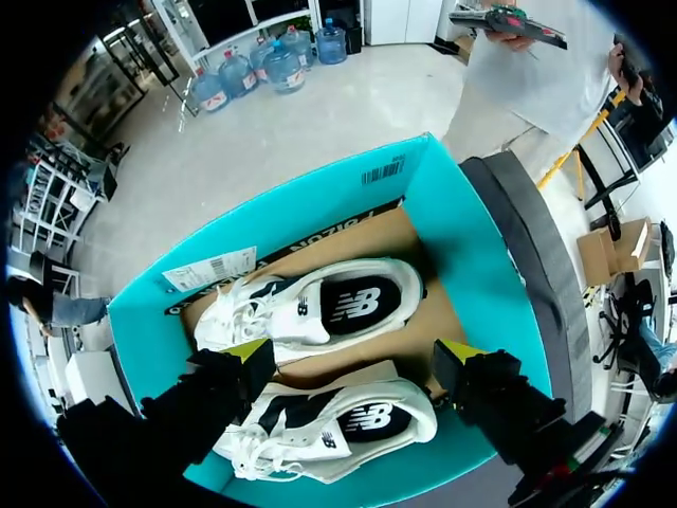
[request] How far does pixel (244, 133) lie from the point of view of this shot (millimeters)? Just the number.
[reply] 1290
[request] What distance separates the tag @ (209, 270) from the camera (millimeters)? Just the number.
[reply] 210
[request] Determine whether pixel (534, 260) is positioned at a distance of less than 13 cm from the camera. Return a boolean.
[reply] false
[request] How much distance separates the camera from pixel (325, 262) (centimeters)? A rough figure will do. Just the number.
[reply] 29
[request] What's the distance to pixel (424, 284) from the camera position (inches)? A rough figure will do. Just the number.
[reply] 11
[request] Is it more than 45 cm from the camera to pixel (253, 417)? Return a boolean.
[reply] false
